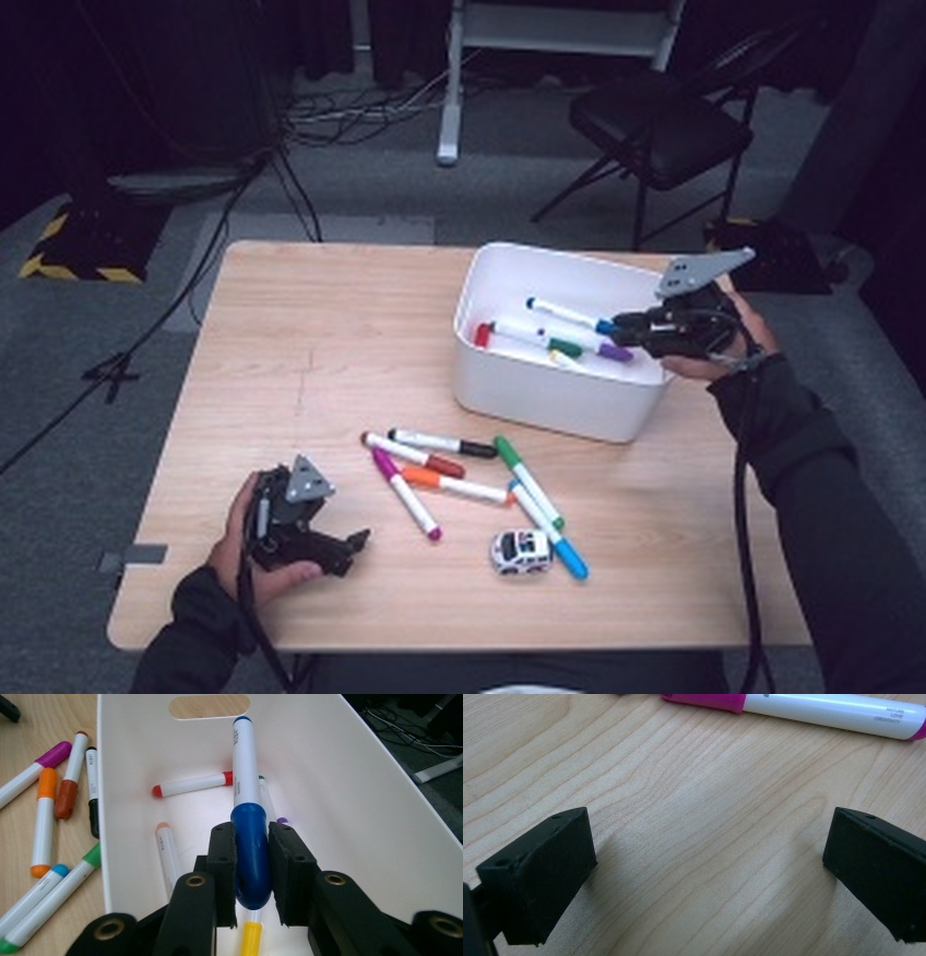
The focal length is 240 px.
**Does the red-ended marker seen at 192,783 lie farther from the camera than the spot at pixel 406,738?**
no

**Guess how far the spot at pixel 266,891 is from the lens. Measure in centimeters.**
9.3 cm from the camera.

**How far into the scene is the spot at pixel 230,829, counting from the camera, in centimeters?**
Estimated at 10.5 cm.

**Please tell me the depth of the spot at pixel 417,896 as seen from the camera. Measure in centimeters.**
It's roughly 16.2 cm from the lens.

